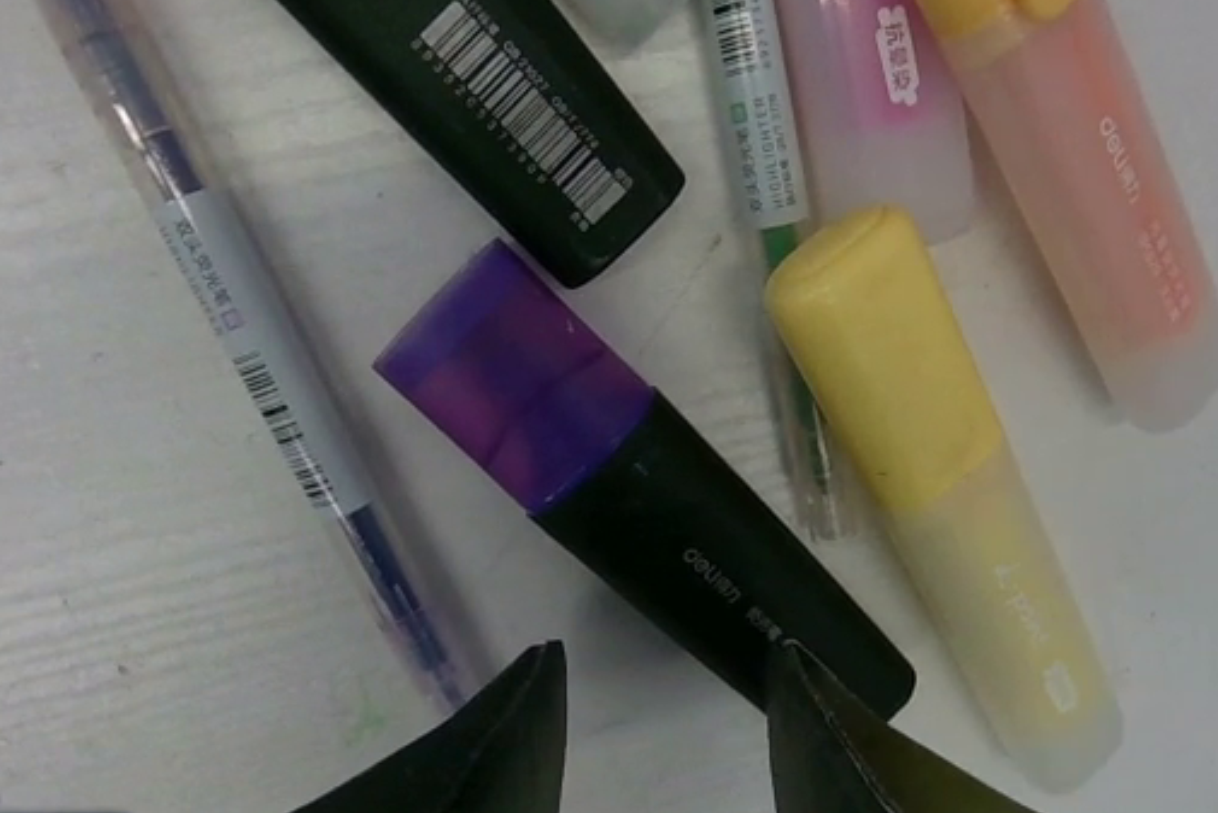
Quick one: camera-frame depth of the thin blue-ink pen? Roughly 12cm.
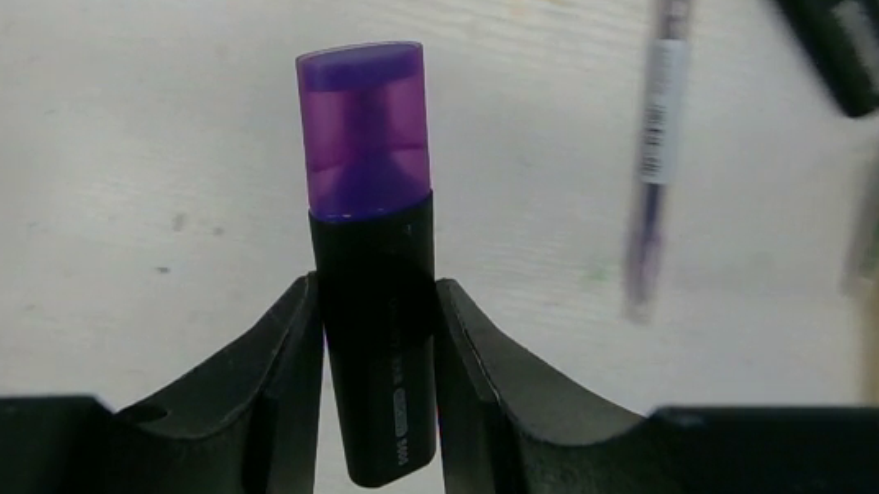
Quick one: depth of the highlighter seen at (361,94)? Roughly 12cm.
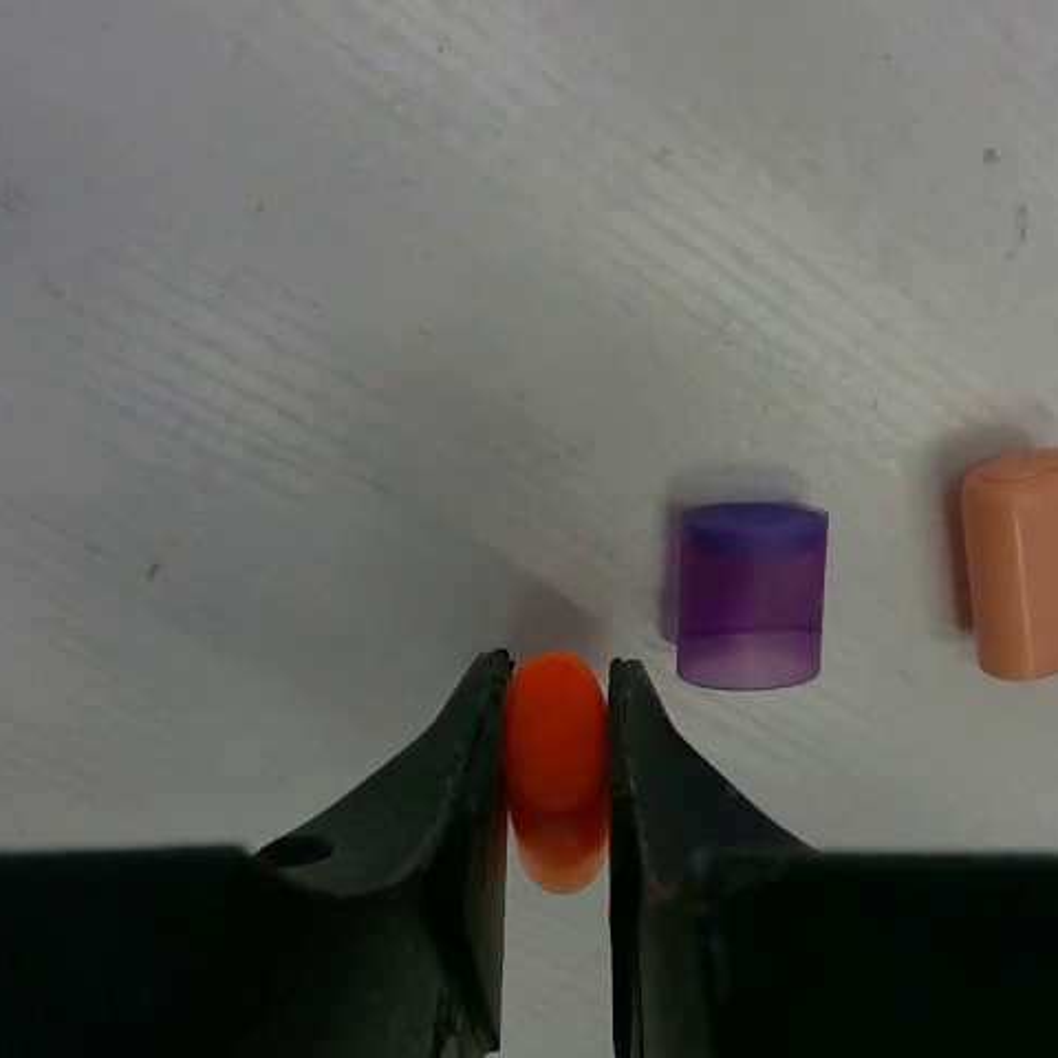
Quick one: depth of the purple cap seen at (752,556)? Roughly 14cm.
